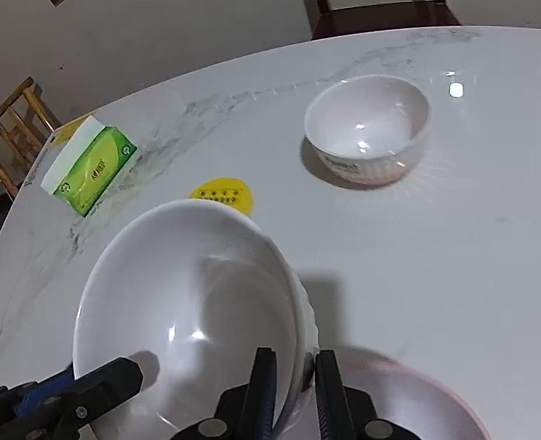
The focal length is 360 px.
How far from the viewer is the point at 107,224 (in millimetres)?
458

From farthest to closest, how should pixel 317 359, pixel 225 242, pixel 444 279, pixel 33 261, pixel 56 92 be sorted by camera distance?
1. pixel 56 92
2. pixel 33 261
3. pixel 444 279
4. pixel 225 242
5. pixel 317 359

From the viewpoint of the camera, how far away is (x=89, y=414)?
11.6cm

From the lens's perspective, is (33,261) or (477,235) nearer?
(477,235)

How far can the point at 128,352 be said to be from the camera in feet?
0.529

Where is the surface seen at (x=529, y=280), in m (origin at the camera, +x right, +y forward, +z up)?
(0.201, 0.224, -0.041)

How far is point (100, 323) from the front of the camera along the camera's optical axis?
0.509 feet

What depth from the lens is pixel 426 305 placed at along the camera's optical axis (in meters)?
0.249

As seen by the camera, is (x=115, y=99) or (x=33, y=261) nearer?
(x=33, y=261)

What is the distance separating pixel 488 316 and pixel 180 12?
117.8cm

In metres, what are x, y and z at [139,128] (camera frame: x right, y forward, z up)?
(-0.219, 0.564, 0.157)

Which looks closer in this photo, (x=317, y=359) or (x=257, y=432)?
(x=257, y=432)

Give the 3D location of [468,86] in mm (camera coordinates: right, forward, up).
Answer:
(227, 355, 164)

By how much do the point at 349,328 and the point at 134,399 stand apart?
171mm

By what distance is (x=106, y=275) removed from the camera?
15.8cm

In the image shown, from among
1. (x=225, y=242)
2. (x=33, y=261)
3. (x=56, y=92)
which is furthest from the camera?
(x=56, y=92)

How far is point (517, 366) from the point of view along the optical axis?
19.6 cm

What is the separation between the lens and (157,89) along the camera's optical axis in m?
0.625

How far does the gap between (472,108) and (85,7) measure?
4.073 feet

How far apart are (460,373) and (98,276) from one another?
0.238 meters

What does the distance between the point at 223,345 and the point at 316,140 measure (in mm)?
211

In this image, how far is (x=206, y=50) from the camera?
112.4 cm

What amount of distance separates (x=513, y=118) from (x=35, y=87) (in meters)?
1.676
